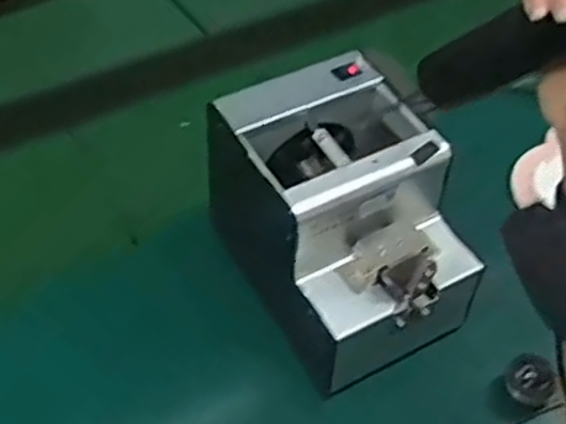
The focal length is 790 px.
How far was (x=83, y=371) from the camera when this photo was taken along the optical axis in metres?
0.745

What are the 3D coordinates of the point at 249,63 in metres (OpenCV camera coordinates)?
(-0.033, -0.148, 0.787)

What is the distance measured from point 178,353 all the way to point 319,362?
230 millimetres

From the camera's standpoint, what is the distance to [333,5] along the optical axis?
2.746ft

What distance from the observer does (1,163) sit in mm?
705

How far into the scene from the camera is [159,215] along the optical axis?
740mm

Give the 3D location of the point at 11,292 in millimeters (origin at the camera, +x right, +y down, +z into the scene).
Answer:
(-249, 74, 725)

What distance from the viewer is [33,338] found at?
0.732 metres

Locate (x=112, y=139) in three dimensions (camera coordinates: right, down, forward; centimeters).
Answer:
(-15.4, -6.5, 71.9)

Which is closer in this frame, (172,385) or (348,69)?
(348,69)

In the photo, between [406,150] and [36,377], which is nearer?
[406,150]

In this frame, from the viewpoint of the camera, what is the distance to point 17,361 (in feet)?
2.383

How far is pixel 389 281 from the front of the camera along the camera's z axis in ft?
1.732

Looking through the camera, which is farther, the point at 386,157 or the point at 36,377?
the point at 36,377

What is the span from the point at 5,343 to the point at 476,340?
1.421ft

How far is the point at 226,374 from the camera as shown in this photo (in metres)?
0.772

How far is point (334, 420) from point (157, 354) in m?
0.185

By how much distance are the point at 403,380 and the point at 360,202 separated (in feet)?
0.976

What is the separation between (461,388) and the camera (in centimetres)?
74.0

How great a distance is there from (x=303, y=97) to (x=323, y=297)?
145 millimetres

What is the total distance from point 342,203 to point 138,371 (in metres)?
0.342
